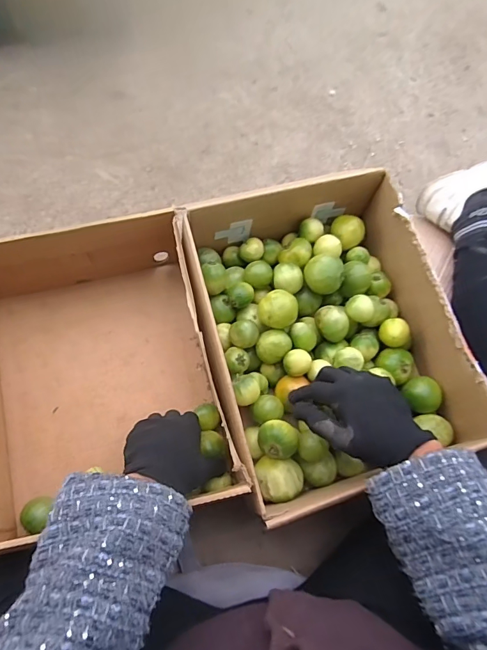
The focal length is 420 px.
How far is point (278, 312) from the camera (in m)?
0.485
